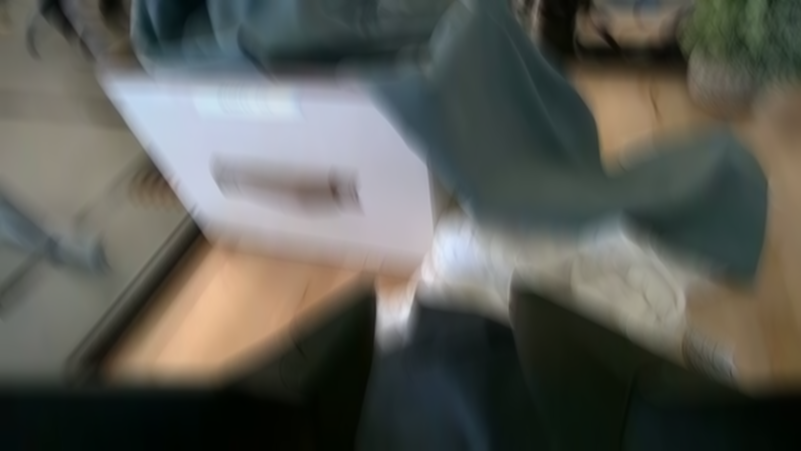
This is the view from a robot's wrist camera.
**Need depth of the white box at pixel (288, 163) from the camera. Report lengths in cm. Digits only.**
33.8

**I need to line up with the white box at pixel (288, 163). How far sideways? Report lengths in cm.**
10.7 left

